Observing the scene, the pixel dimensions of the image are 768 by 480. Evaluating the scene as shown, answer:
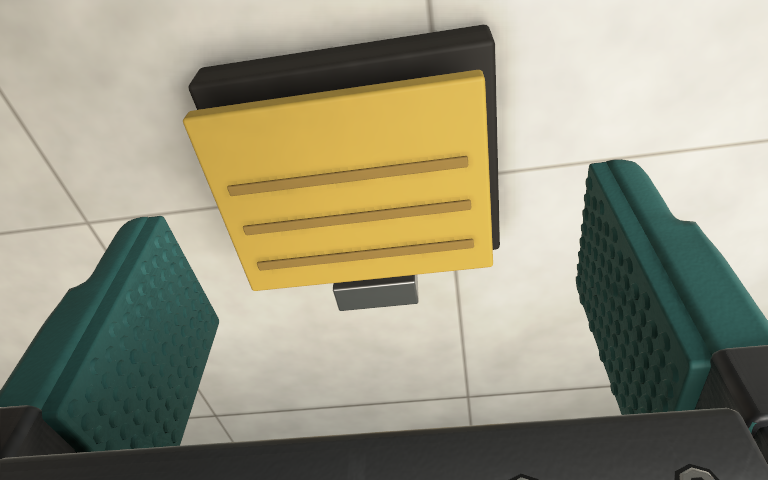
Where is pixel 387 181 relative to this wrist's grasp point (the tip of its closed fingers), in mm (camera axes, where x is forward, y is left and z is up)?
(402, -4, 61)

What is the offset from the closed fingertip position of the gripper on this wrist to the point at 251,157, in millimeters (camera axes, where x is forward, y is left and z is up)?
(389, 127, 83)

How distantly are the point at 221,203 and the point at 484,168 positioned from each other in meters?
0.268

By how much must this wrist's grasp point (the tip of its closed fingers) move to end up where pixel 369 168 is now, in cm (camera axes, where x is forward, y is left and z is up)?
(39.1, 1.3, 7.2)

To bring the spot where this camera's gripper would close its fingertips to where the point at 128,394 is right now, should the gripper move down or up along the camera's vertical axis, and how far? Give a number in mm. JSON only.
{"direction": "down", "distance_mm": 27}

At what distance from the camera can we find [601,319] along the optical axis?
0.381 feet

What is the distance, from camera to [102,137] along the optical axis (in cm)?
65.9

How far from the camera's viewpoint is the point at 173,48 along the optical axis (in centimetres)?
58.6

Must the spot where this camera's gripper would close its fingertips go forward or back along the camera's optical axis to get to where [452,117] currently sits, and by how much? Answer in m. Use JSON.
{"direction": "forward", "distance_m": 0.359}

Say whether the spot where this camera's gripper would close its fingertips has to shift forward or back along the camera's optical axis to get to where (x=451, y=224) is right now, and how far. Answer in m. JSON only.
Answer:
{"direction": "forward", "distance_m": 0.432}

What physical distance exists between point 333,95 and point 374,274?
0.211 meters

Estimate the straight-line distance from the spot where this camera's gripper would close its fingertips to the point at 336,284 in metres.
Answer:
0.522

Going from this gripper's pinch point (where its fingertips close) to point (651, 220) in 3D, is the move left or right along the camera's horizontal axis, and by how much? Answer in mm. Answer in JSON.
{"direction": "right", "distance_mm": 49}

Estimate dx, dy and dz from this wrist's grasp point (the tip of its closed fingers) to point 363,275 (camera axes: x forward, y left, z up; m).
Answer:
(0.478, 0.022, -0.037)

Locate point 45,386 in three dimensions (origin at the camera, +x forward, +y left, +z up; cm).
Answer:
(8.9, 5.6, -2.4)

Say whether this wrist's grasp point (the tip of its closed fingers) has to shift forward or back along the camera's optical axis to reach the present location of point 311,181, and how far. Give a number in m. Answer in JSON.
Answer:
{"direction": "forward", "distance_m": 0.399}

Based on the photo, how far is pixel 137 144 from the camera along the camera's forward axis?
66.5 cm

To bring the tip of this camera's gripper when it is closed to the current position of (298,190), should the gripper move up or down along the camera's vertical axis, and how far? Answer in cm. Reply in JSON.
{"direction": "up", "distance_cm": 5.3}

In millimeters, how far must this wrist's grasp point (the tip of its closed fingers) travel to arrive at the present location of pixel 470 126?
388

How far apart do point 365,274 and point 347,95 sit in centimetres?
21.0
